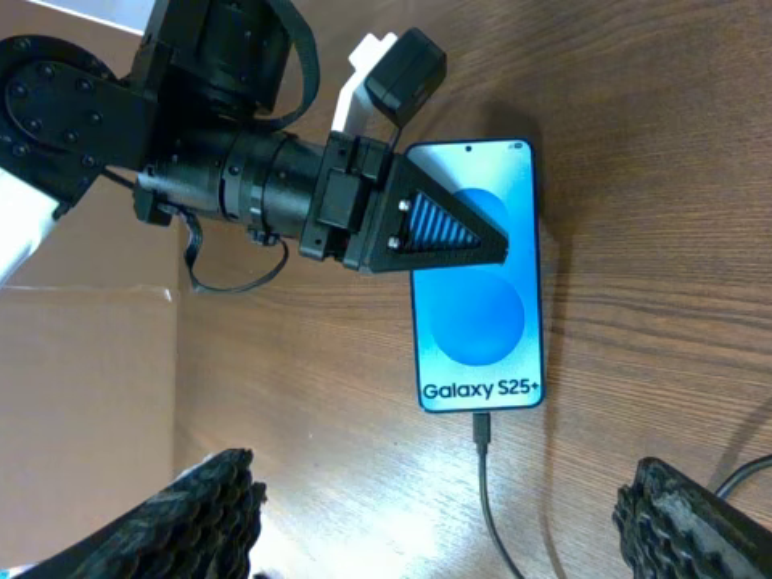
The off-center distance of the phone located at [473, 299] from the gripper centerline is 1.5 centimeters to the right.
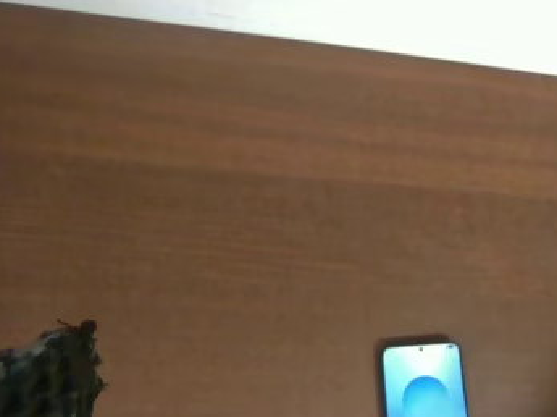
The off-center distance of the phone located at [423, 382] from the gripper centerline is 6.8 centimeters to the right.
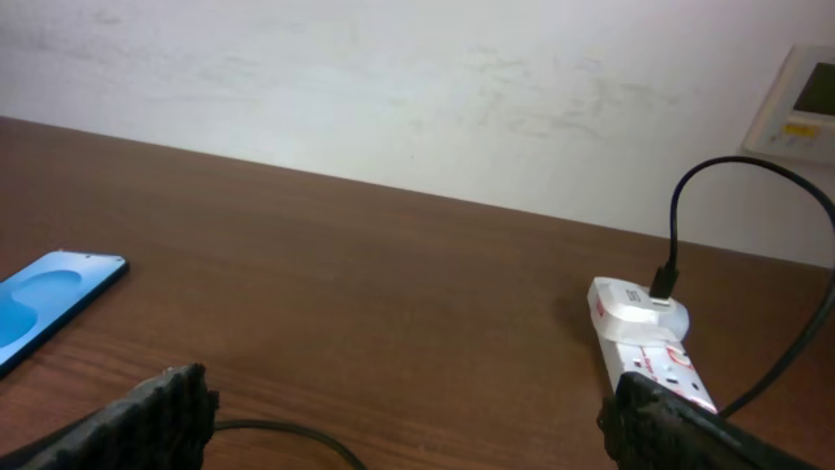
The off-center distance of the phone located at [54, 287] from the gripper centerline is 29.7 centimeters to the left.
